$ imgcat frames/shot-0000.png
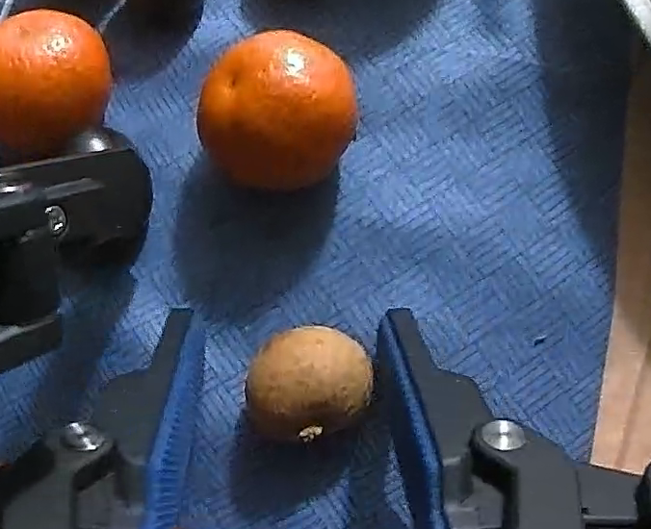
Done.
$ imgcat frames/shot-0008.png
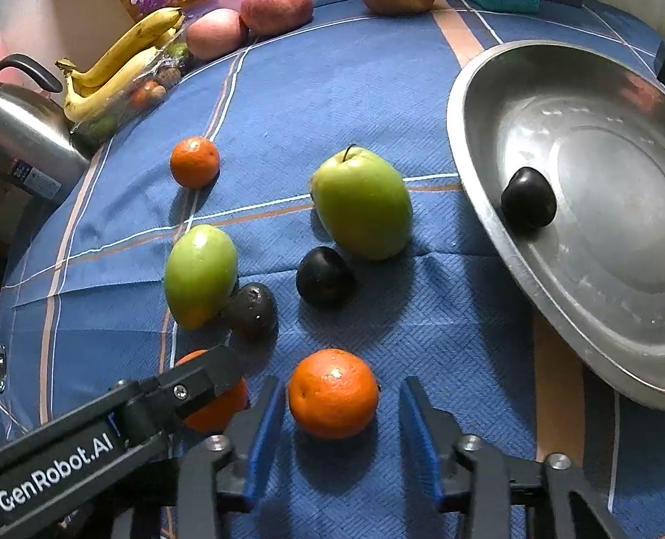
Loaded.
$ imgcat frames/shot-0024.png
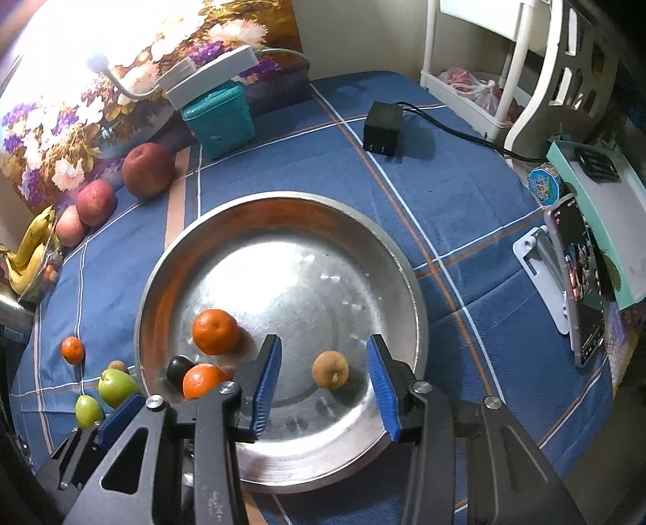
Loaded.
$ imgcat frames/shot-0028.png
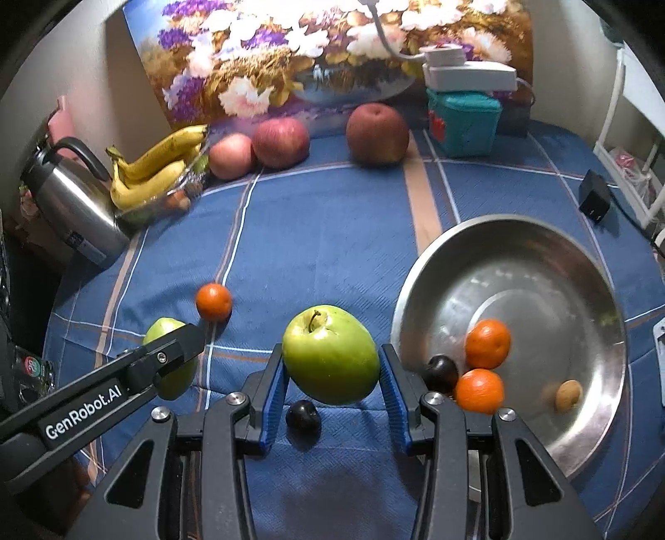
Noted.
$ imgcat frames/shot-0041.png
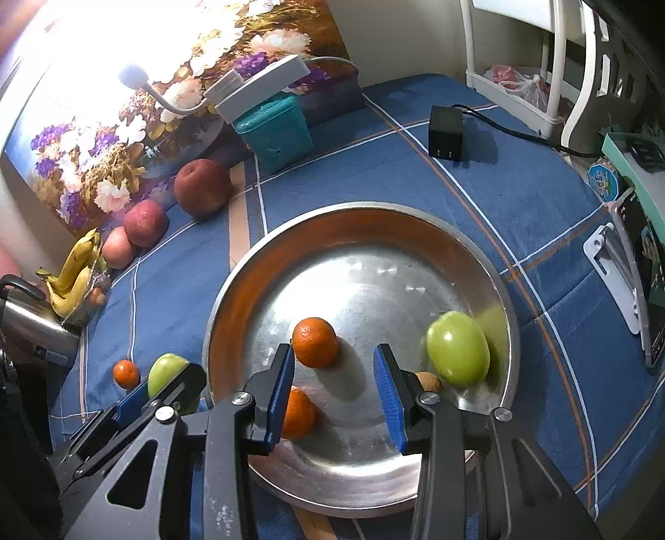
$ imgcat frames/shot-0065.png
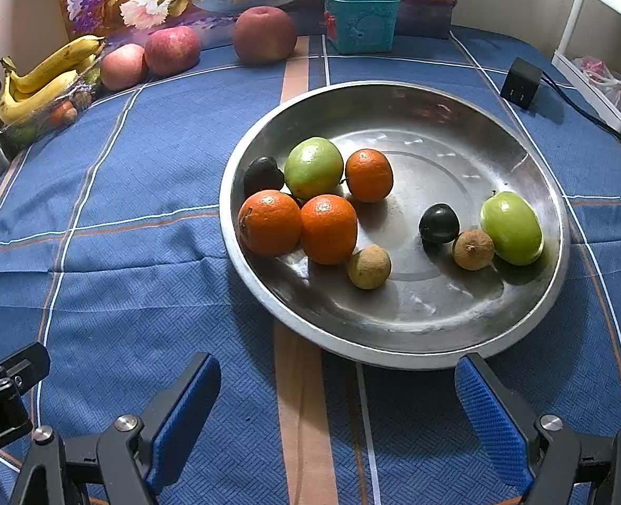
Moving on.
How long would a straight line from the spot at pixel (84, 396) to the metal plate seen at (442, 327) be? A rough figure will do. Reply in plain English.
24 cm
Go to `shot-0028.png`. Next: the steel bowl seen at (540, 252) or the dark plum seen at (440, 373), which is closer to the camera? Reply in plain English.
It looks like the dark plum is nearer.
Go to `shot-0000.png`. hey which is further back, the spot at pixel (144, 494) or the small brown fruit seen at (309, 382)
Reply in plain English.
The small brown fruit seen at (309, 382) lies farther out.
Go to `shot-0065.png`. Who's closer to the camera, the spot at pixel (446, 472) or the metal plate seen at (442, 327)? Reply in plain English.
The spot at pixel (446, 472) is nearer the lens.
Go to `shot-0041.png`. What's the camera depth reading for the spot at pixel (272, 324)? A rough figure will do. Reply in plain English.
Roughly 22 cm.
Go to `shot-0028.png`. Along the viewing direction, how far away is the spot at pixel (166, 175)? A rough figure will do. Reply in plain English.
Around 28 cm.
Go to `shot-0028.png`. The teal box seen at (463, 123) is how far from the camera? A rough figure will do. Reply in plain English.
The teal box seen at (463, 123) sits about 22 cm away.
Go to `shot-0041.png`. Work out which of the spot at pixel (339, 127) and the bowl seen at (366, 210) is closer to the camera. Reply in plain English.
The bowl seen at (366, 210) is nearer.
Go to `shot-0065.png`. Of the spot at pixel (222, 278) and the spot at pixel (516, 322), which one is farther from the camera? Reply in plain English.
I'd go with the spot at pixel (222, 278).
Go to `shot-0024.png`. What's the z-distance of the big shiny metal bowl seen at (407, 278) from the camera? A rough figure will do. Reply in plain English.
That's 16 cm.
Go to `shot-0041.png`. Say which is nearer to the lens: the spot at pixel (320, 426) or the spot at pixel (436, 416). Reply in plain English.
The spot at pixel (436, 416) is closer to the camera.
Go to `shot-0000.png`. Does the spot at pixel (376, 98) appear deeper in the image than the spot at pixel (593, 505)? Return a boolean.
true
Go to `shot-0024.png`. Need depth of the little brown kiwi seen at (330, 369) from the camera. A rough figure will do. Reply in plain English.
The depth is 15 cm.
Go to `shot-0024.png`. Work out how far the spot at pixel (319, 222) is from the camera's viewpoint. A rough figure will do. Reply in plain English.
Approximately 20 cm.
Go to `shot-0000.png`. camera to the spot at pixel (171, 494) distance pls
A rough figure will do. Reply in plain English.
Roughly 8 cm from the viewpoint.
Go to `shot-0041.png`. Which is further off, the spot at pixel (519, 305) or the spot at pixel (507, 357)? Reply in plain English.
The spot at pixel (519, 305).
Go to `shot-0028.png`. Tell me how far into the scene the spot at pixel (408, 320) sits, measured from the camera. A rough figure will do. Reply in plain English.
It's roughly 17 cm from the lens.
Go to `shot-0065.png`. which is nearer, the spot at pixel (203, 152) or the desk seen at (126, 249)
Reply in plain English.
The desk seen at (126, 249) is closer to the camera.
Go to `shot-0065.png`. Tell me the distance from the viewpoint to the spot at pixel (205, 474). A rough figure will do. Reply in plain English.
It's 14 cm away.
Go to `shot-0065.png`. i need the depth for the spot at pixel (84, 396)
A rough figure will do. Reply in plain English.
The spot at pixel (84, 396) sits about 16 cm away.
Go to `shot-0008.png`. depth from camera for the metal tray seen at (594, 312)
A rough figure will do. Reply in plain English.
Around 11 cm.
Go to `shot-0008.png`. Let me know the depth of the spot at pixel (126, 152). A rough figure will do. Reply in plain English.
It's 28 cm away.
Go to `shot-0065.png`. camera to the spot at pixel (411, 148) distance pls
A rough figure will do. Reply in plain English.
The spot at pixel (411, 148) sits about 25 cm away.
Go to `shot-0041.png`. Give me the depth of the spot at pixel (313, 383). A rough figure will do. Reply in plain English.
Approximately 19 cm.
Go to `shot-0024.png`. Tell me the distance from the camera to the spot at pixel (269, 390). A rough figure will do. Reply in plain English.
The spot at pixel (269, 390) sits about 9 cm away.
